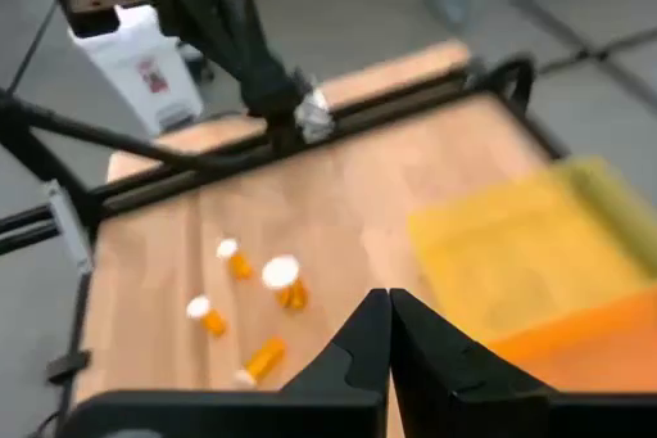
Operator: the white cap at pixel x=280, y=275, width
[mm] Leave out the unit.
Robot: 45
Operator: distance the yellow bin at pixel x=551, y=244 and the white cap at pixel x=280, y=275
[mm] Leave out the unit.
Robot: 343
